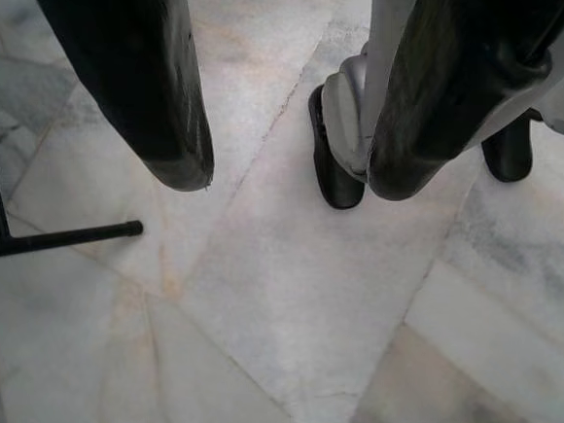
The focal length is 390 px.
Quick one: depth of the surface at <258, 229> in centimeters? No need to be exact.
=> 59 cm
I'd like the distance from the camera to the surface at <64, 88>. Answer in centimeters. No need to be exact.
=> 62 cm
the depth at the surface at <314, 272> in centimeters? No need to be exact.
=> 58 cm
